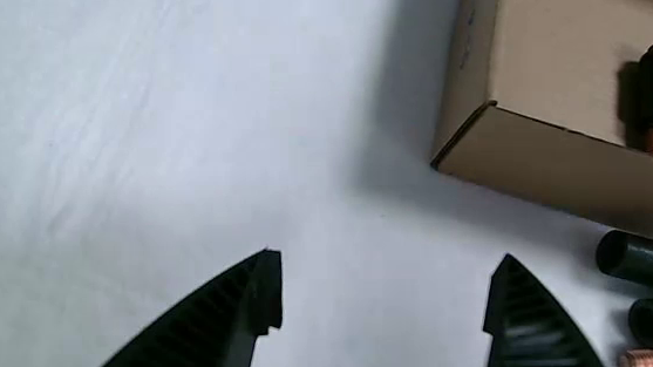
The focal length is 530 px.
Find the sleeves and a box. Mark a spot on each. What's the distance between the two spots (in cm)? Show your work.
Sleeves: at (638, 259), depth ≈ 20.5 cm
Box: at (543, 156), depth ≈ 19.7 cm
Difference in the image plane ≈ 5.6 cm
Depth difference = 20.5 - 19.7 = 0.8 cm
Straight-line distance = sqrt(difference in the image plane^2 + depth difference^2) = sqrt(5.6^2 + 0.8^2) = 5.7 cm
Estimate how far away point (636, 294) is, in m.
0.216
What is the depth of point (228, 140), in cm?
21.9
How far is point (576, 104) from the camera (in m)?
0.257
